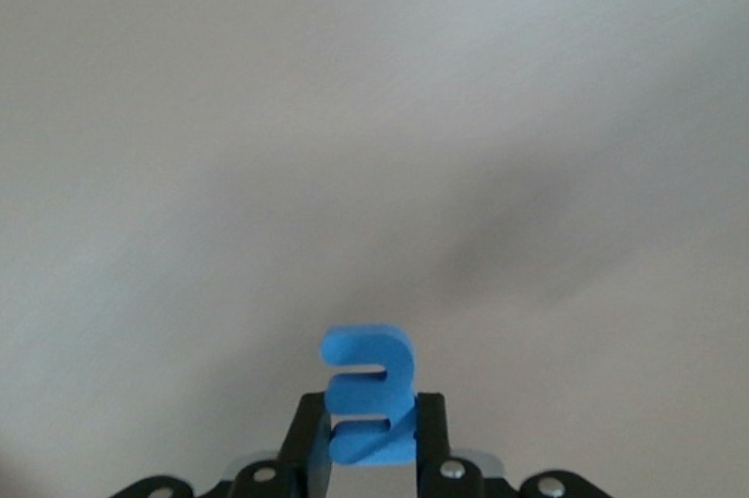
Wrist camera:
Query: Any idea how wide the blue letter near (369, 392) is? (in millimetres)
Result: I'd say 23 millimetres.
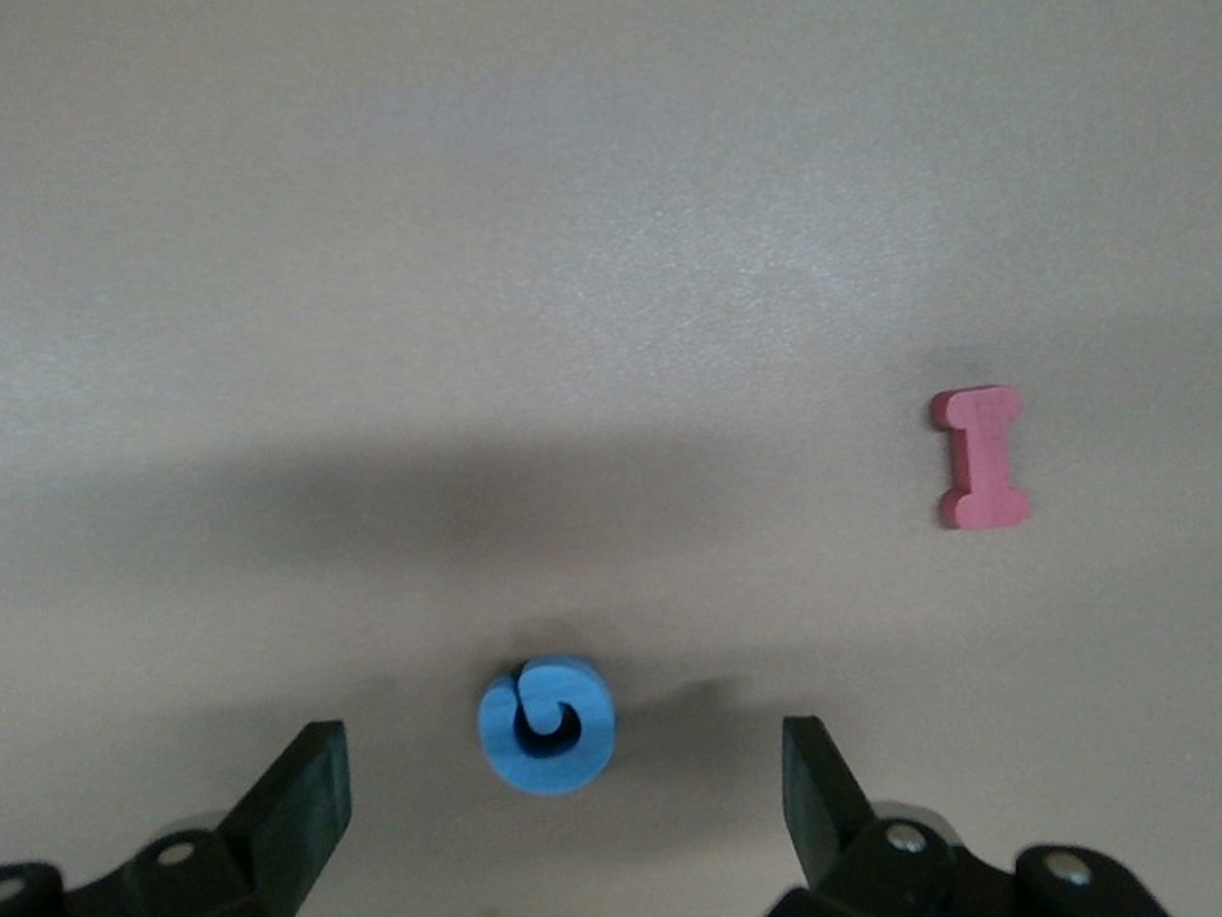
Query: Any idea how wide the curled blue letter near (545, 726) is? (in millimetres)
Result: I'd say 32 millimetres.
